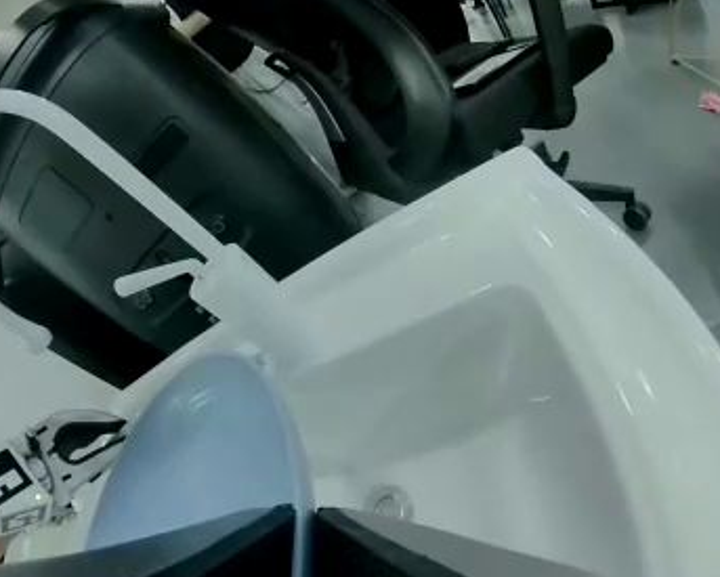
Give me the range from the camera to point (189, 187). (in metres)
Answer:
About 0.505 m.
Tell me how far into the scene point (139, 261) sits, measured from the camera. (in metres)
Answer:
Estimated at 0.539 m.
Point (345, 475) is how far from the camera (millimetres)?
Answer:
The camera is 318 mm from point (345, 475).
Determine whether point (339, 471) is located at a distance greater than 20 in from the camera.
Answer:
No
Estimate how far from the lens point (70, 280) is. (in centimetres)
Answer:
It's 52.4 cm away.
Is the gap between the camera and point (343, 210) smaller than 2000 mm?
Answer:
Yes
